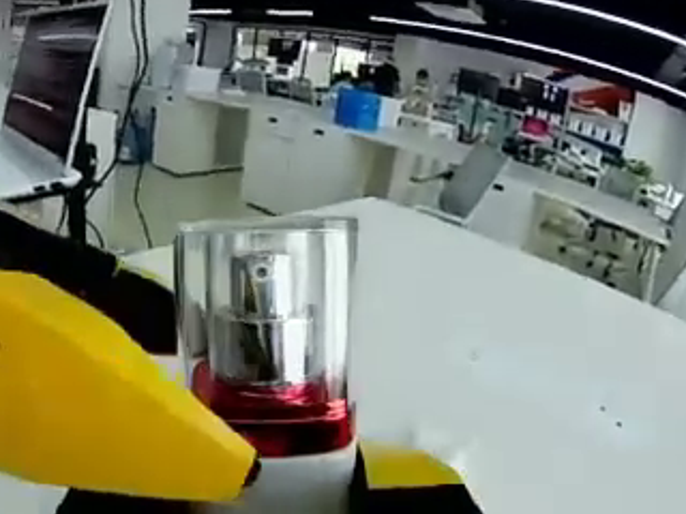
Of the pump bottle at (273, 457) and the spot at (384, 414), the camera is farther from the spot at (384, 414).
In camera coordinates, the spot at (333, 118) has a depth of 2.96m.
The straight-line distance between the pump bottle at (273, 457) and the spot at (384, 414) is 0.37m.
The estimated depth of the spot at (419, 101) from the camera is 5.53m.
